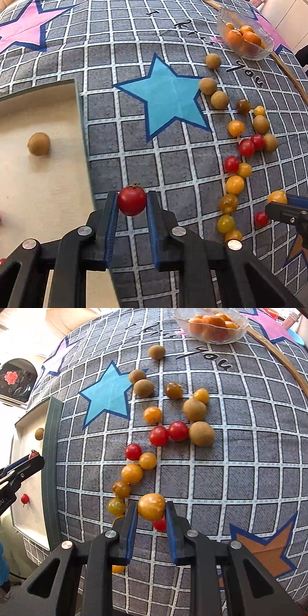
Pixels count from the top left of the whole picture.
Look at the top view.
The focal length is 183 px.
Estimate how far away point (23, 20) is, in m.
0.28
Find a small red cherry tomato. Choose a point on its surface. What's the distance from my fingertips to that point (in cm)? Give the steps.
Where the fingertips would meet: at (132, 196), depth ≈ 13.1 cm
Small red cherry tomato: at (131, 201), depth ≈ 11.3 cm
Forward = object depth - fingertip depth = 11.3 - 13.1 = -1.8 cm
Right of the fingertips ≈ 0.0 cm
Down from the fingertips ≈ -0.2 cm
Distance = √(forward² + right² + down²) = √((-1.8)² + 0.0² + (-0.2)²) = 1.8 cm
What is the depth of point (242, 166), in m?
0.20
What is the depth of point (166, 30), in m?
0.27
